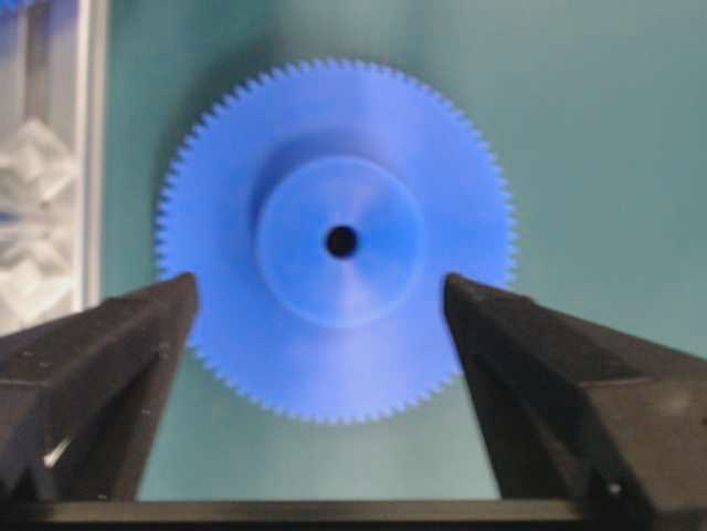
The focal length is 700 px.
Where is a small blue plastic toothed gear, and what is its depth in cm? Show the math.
Pixel: (335, 187)
Edge pixels: (245, 395), (418, 82)
Size in the image = sqrt((418 - 245)^2 + (395 - 82)^2) = 358 px
Real size: about 11.7 cm
Distance from the camera = focal length * real size / size in the image = 700 * 11.7 / 358 = 22.9 cm
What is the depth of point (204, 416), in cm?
24.8
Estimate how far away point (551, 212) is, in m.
0.263
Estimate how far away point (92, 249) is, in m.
0.228
